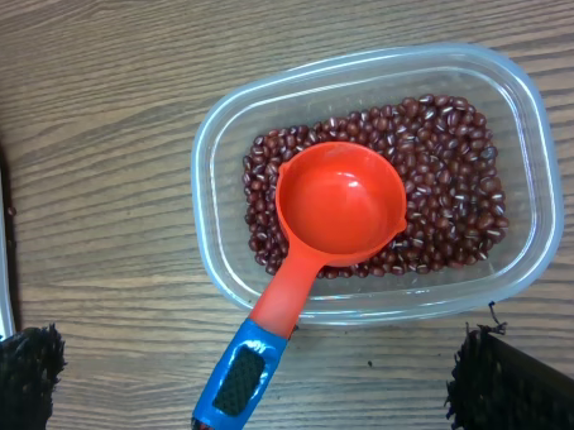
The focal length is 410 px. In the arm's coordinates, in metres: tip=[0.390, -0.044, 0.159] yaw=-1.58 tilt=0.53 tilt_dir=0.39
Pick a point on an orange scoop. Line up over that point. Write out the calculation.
Orange scoop: at (339, 185)
Where the gripper would land: (308, 289)
Gap right in the image ≈ 0.013 m
Gap up in the image ≈ 0.050 m
Image right, in the arm's axes = (cos(yaw), sin(yaw)) = (cos(-1.58), sin(-1.58)) = (-0.009, -1.000)
Image up, in the arm's axes = (-sin(yaw), cos(yaw)) = (1.000, -0.009)
Move = gap right × image right + gap up × image up = 0.013 × (-0.009, -1.000) + 0.050 × (1.000, -0.009) = (0.050, -0.013) m
New position = tip + move = (0.390, -0.044) + (0.050, -0.013) = (0.440, -0.057) m
Distance to move = √(0.050² + (-0.013)²) = 0.052 m
Lined up before the move (within 0.02 m)? 0.052 ≥ 0.02, so no
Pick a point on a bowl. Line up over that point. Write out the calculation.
Bowl: at (336, 86)
Where the gripper would land: (308, 289)
Gap right in the image ≈ 0.012 m
Gap up in the image ≈ 0.095 m
Image right, in the arm's axes = (cos(yaw), sin(yaw)) = (cos(-1.58), sin(-1.58)) = (-0.009, -1.000)
Image up, in the arm's axes = (-sin(yaw), cos(yaw)) = (1.000, -0.009)
Move = gap right × image right + gap up × image up = 0.012 × (-0.009, -1.000) + 0.095 × (1.000, -0.009) = (0.095, -0.013) m
New position = tip + move = (0.390, -0.044) + (0.095, -0.013) = (0.485, -0.057) m
Distance to move = √(0.095² + (-0.013)²) = 0.096 m
Lined up before the move (within 0.02 m)? 0.096 ≥ 0.02, so no
